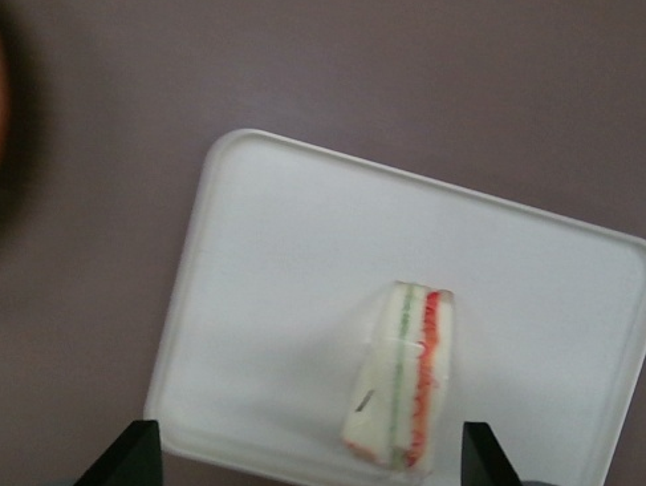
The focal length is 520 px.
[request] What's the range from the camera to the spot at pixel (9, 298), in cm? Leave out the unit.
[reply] 42.4
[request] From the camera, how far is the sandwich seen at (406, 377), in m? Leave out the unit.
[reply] 0.369
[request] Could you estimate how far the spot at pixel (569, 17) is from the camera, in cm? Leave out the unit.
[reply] 40.0
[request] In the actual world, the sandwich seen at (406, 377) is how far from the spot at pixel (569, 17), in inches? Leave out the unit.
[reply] 12.1
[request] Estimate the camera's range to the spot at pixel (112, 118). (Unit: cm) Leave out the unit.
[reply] 41.6
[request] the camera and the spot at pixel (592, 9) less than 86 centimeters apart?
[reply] yep
